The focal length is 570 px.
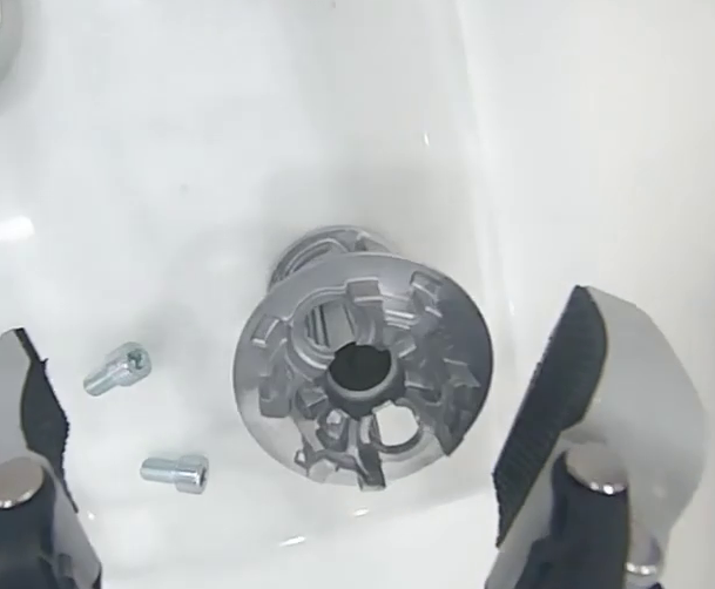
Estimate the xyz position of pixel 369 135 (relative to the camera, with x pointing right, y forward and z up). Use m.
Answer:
(0.003, 0.162, 0.044)

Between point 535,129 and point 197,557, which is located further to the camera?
point 197,557

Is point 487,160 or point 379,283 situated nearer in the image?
point 379,283

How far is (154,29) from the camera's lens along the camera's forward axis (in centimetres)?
14.5

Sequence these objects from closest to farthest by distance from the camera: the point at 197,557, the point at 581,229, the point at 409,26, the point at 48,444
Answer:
the point at 48,444
the point at 409,26
the point at 581,229
the point at 197,557

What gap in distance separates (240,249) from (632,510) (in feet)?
0.407

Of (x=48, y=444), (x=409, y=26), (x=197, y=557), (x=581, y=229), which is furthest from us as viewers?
(x=197, y=557)

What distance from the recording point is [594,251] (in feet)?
0.601

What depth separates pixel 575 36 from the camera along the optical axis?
0.516 ft

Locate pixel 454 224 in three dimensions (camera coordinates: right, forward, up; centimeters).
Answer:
(2.9, 17.5, 2.0)

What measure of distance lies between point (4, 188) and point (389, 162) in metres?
0.113

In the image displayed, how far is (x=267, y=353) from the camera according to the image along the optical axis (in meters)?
0.110

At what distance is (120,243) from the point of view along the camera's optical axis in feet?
0.544

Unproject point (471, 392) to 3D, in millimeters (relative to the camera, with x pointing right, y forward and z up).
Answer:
(22, 112, -20)

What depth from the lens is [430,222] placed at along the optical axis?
17.4cm

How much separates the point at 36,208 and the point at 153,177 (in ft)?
0.118

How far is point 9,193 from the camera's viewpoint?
0.156 m

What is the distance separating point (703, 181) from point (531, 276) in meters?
0.061

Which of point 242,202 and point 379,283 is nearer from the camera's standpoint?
point 379,283

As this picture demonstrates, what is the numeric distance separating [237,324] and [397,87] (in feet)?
0.287

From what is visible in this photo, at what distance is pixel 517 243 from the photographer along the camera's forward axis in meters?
0.179

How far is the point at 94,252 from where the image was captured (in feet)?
0.544

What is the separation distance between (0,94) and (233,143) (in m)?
0.065
